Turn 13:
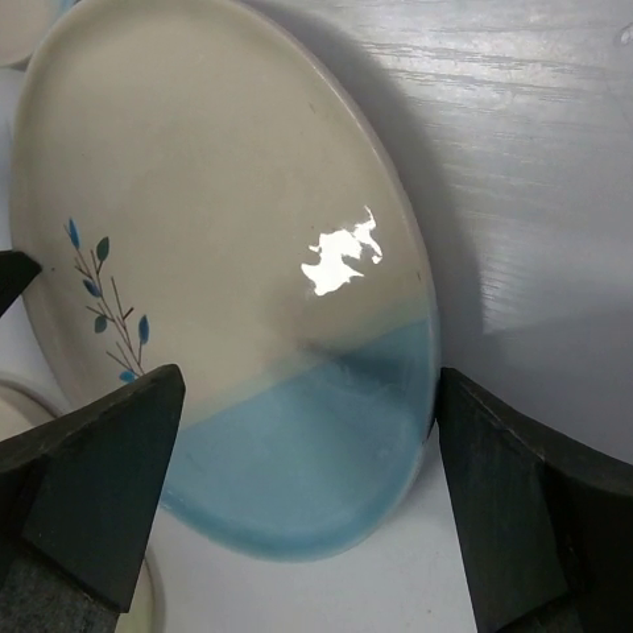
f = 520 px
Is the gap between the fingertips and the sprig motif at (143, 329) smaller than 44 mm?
no
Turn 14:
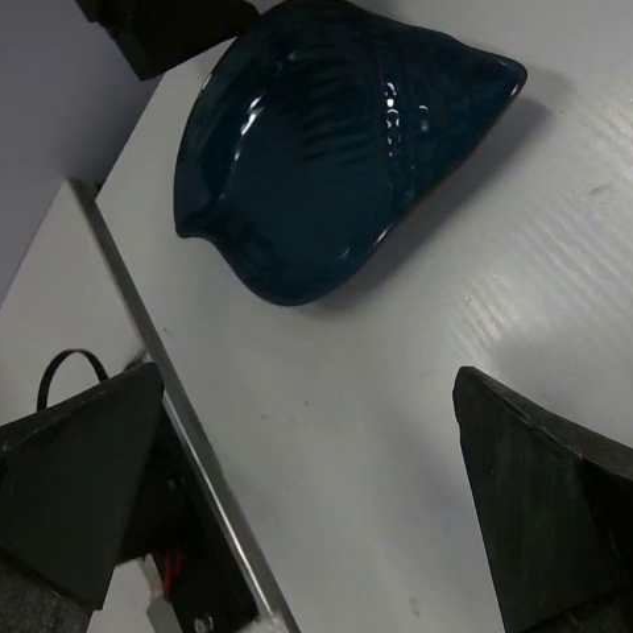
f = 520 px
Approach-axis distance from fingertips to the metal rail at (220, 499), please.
40 mm
